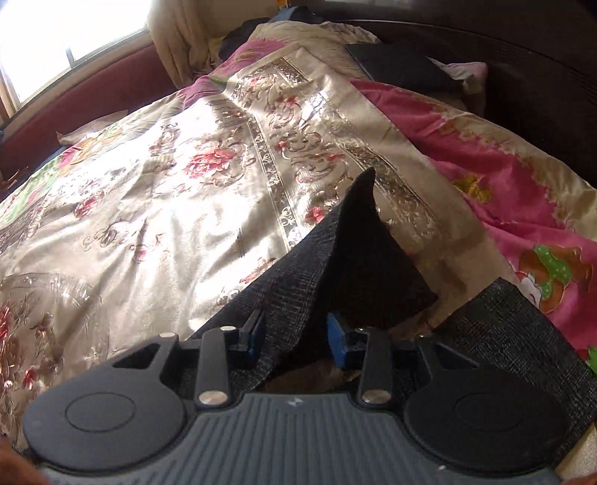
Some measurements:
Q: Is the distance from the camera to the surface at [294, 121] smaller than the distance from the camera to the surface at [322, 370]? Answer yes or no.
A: no
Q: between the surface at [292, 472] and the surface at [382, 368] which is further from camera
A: the surface at [382, 368]
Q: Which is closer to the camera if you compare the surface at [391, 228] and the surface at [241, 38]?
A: the surface at [391, 228]
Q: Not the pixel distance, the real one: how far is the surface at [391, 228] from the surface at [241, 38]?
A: 52.3 inches
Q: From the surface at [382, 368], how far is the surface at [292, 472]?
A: 1.6 inches
